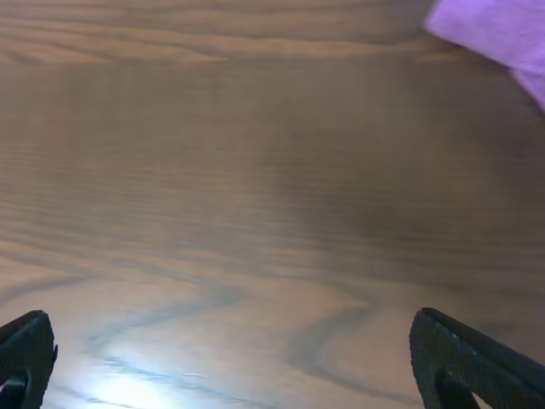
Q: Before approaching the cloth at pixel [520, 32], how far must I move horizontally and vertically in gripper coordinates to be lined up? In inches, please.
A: 7.4 inches to the right; 2.9 inches up
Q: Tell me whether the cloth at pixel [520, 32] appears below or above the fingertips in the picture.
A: above
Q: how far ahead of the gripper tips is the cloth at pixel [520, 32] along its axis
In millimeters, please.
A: 189 millimeters
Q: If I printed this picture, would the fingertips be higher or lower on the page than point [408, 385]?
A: higher
